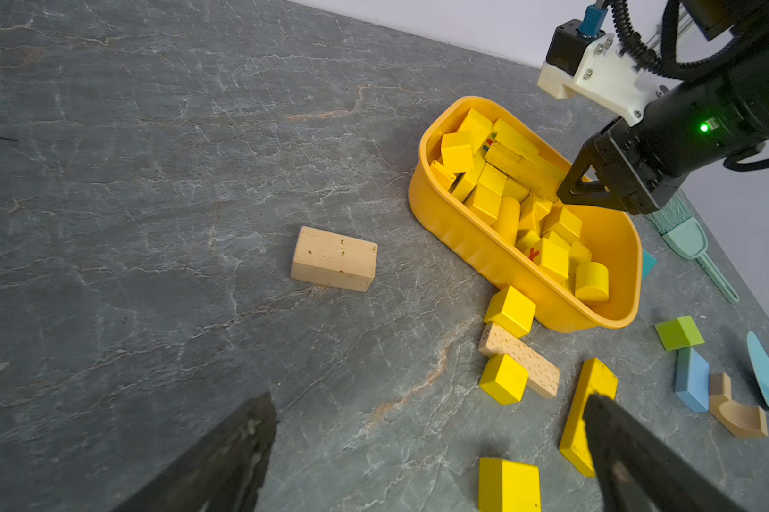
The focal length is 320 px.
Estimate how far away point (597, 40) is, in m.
0.23
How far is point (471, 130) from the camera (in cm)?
33.5
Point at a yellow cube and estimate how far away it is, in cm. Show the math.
Pixel: (508, 487)
Edge pixels: (479, 489), (539, 491)
Size in pixels = √((539 - 479)² + (491 - 489)²) = 60 px
True size ≈ 4.1 cm
Distance = focal length · true size / size in pixels = 320 · 4.1 / 60 = 21.9 cm
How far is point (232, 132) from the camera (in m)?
0.29
